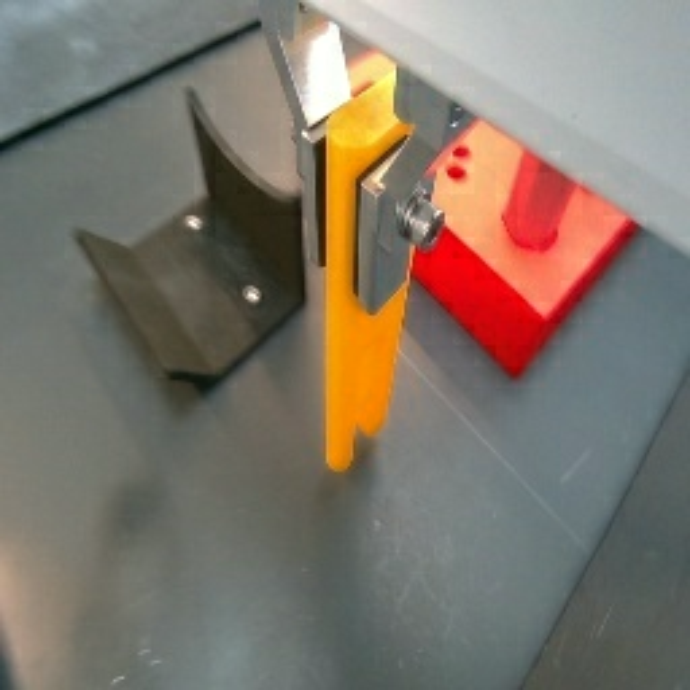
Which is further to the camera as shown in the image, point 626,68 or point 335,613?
point 335,613

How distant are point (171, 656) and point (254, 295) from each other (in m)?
0.17

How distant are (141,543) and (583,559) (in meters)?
0.24

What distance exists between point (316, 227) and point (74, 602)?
19.4 centimetres

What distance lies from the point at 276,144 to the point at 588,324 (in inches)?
11.21

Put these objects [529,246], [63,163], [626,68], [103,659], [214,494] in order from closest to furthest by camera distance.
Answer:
[626,68] → [103,659] → [214,494] → [529,246] → [63,163]

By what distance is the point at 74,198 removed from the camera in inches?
13.80

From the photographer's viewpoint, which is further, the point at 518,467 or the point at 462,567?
the point at 518,467

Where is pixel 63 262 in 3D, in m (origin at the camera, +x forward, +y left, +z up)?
(0.318, 0.209, 0.047)

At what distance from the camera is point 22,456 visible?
24.6 cm

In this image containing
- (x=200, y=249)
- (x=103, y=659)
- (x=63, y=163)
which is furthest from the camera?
(x=63, y=163)

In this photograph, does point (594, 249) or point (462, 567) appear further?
point (594, 249)

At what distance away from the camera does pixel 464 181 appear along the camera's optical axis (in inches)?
11.42

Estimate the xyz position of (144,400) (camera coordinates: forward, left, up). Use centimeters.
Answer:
(26.5, 12.2, -2.6)

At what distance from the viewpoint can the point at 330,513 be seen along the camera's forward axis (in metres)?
0.24

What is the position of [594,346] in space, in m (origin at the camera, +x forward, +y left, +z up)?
(0.291, -0.180, -0.001)

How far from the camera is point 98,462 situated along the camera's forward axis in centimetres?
24.6

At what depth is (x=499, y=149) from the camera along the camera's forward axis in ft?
1.01

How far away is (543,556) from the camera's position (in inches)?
8.92

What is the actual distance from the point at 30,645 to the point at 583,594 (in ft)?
0.89

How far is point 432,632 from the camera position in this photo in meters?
0.21

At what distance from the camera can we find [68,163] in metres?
0.37

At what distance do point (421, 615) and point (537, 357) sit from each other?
0.15 m
